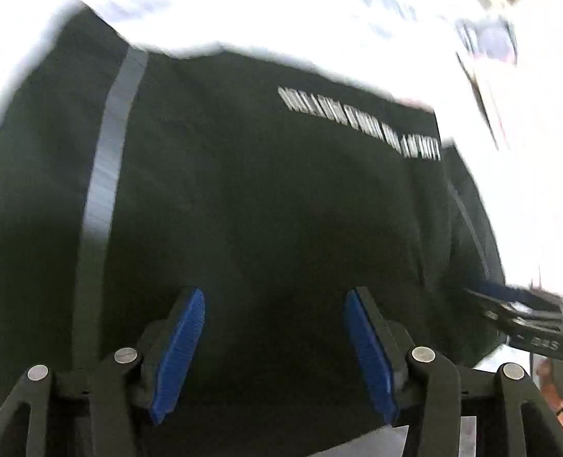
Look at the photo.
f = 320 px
How far does the spot at [445, 25] lie from the point of view of this shot?
Answer: 28.4in
What is the direct line distance between the spot at [542, 211] and the spot at [445, 25]?
Answer: 23.8in
For this image, determine the depth of the spot at [489, 38].
Answer: 28.1in
How far away from the viewer does the spot at [542, 211] sit?
Answer: 22.6in
At what distance from the camera does the spot at [449, 78] appear?
Answer: 25.2in
From the camera, how far is the spot at [513, 176]?
Answer: 24.4in
Distance between the spot at [489, 38] and the spot at [421, 31] please
Answer: 12.4in
